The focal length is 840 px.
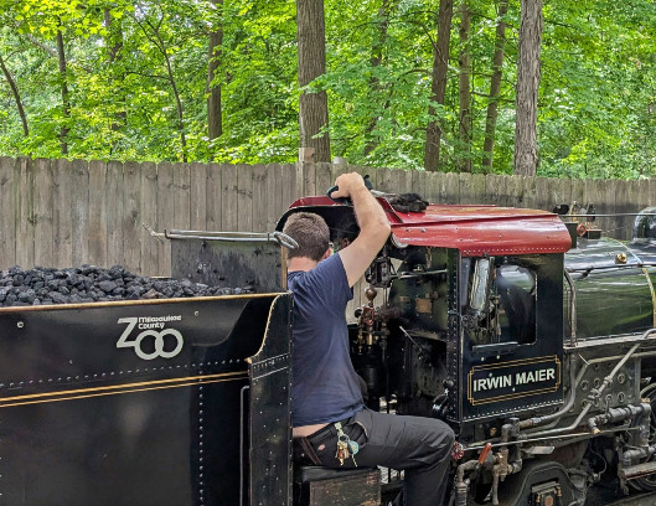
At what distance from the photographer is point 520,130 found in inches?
414

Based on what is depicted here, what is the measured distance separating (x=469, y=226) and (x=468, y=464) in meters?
1.66

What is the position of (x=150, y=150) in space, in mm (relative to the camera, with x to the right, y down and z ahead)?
(-3390, -1976, 17087)

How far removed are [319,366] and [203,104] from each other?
13.1 metres

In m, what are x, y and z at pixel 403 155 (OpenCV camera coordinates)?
(1.22, -1.55, 13.43)

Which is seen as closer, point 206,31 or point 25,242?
point 25,242

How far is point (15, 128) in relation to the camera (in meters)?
22.8

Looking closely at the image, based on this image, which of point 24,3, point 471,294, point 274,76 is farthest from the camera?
point 274,76

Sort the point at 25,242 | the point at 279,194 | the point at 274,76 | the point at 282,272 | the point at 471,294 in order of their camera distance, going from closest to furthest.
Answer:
the point at 282,272, the point at 471,294, the point at 25,242, the point at 279,194, the point at 274,76

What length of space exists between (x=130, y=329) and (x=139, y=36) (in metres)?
13.7

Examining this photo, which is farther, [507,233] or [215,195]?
[215,195]

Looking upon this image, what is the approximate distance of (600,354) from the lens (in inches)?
261

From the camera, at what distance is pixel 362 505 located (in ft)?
16.7

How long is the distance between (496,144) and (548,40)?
2.46 m

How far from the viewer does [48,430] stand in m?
3.89

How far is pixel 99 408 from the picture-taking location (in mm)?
4018

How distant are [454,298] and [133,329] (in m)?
2.31

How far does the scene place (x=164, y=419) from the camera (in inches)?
167

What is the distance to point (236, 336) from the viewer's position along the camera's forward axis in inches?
177

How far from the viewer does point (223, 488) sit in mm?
4504

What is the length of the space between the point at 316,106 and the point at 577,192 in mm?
3733

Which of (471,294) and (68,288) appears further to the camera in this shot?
(471,294)

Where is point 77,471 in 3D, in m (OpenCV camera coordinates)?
(-1.13, 1.00, 3.98)
